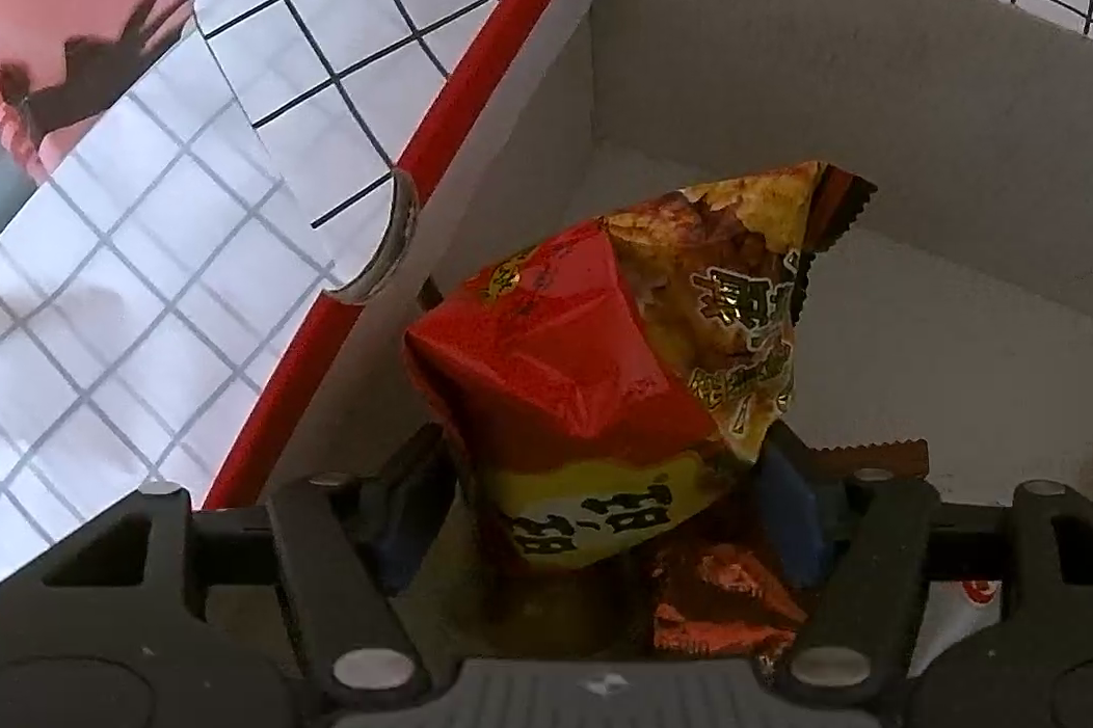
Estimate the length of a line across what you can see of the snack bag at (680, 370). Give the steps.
Physical size ≈ 5.0 cm
Endpoints: (610, 214), (732, 485)
Apparent size = √((732 - 610)² + (485 - 214)²) = 297 px
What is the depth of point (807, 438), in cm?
22.3
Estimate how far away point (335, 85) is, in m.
0.278
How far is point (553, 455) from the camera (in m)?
0.117
